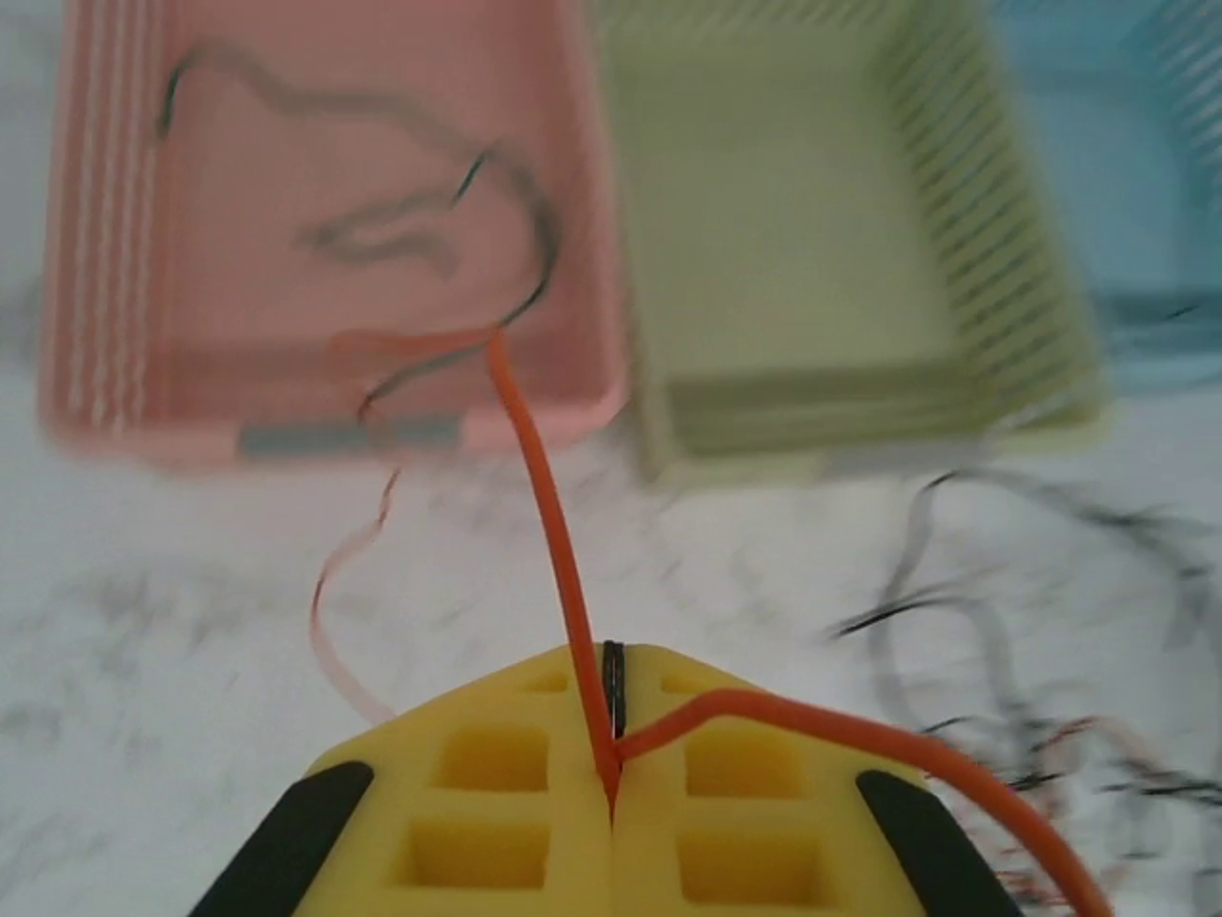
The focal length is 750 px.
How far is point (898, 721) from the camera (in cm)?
36.1
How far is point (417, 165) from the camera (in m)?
0.40
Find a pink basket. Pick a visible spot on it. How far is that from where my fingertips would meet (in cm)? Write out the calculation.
Where the fingertips would meet: pixel (616, 690), depth ≈ 9.5 cm
Pink basket: pixel (197, 306), depth ≈ 35.6 cm
Forward = object depth − fingertip depth = 35.6 − 9.5 = 26.1 cm
Right of the fingertips ≈ -19.9 cm
Down from the fingertips ≈ -10.2 cm
Total distance = √(forward² + right² + down²) = √(26.1² + (-19.9)² + (-10.2)²) = 34.4 cm
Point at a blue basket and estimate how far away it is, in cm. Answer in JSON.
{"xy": [1117, 77], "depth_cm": 49.7}
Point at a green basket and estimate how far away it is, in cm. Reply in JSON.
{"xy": [860, 300], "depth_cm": 41.9}
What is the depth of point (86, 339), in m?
0.28
